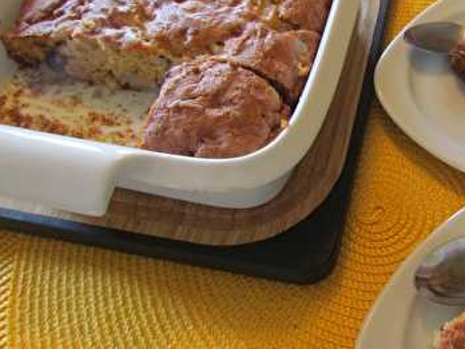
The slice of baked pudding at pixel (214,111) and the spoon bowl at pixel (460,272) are 15.1 cm apart.
